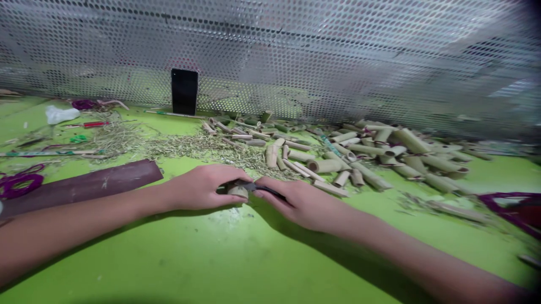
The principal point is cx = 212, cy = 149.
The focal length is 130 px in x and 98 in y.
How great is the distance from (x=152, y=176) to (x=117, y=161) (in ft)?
0.303

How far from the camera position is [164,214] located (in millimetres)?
206

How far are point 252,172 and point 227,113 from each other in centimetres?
28.3

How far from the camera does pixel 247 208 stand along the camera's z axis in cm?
22.8

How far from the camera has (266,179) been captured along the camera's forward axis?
216 millimetres

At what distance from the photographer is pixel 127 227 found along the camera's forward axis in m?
0.183

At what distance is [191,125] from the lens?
0.410 metres

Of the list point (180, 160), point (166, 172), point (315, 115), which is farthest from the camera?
point (315, 115)

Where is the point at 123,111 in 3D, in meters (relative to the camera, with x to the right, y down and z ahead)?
(-0.285, -0.163, 0.430)

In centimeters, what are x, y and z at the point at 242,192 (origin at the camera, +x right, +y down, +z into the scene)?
(4.8, 9.0, 21.5)

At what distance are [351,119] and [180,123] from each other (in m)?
0.604

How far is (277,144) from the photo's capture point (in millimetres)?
366

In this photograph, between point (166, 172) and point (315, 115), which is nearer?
point (166, 172)

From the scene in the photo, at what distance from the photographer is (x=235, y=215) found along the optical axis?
216 millimetres

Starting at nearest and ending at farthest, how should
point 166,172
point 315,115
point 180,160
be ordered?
point 166,172
point 180,160
point 315,115

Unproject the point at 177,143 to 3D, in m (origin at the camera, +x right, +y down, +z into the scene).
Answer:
(-0.088, -0.023, 0.339)

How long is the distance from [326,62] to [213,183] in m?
0.460

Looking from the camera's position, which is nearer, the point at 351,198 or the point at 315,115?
the point at 351,198

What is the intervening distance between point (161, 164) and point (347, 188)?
0.401 meters

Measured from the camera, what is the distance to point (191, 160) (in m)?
0.305

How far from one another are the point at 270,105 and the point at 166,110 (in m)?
0.347

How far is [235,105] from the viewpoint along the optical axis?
467 mm
